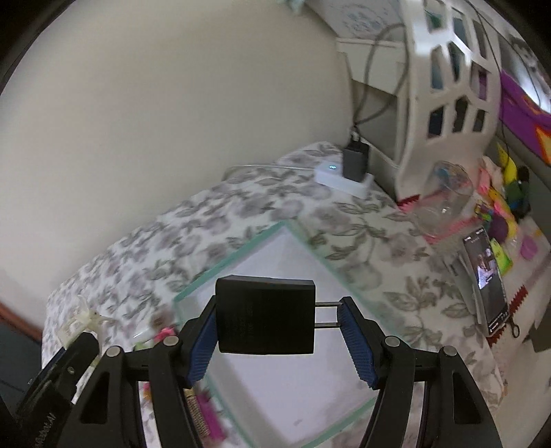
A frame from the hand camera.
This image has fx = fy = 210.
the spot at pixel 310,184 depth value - 427 millimetres
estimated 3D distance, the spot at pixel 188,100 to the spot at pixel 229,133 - 132 millimetres
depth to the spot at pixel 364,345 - 75 millimetres
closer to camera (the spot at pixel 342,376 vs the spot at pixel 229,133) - the spot at pixel 342,376
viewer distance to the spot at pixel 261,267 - 340 millimetres
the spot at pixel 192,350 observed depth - 72 millimetres
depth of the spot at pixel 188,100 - 354 millimetres
